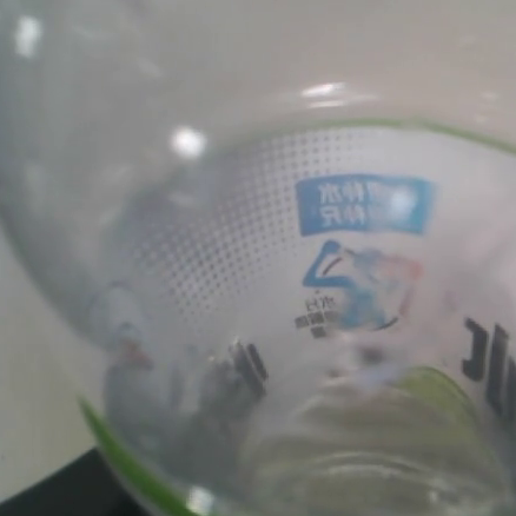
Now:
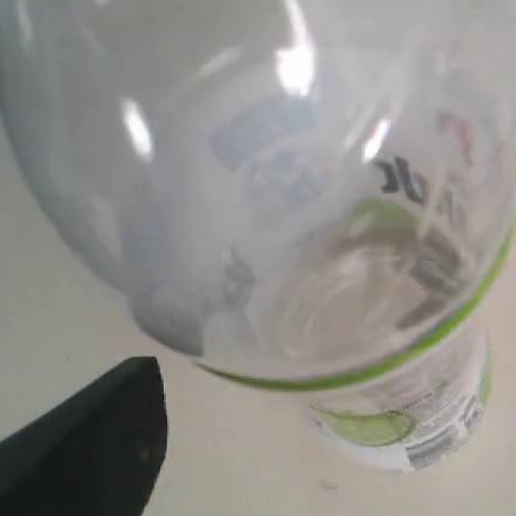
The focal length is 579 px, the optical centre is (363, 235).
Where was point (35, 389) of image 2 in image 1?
out of view
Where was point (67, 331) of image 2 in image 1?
[5, 401]
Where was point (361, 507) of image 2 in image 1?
out of view
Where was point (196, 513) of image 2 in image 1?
out of view
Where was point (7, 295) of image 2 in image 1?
out of view
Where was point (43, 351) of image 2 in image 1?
out of view
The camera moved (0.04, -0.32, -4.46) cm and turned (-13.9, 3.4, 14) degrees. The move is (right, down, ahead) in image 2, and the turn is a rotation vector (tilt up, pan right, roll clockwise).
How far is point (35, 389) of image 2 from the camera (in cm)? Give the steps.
Match in image 1: out of view, so can't triangulate
Depth ≈ 26.4 cm
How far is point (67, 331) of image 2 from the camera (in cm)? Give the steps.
Match in image 1: (5, 401)
Lens distortion: small
Without the rotation = (5, 401) rotated by (13.9, -3.4, -14) degrees = (12, 344)
Disparity in x = 12 - 67 = -55 px
Pixels from centre = 12 - 363 = -351 px
Depth = (focal length × move right - pixels from centre × move ahead) / disparity = (579 × 0.04 - (-351) × (-4.46)) / (-55) = (23.16 - 1565.46) / (-55) = -1542.3 / (-55) = 28.0 cm
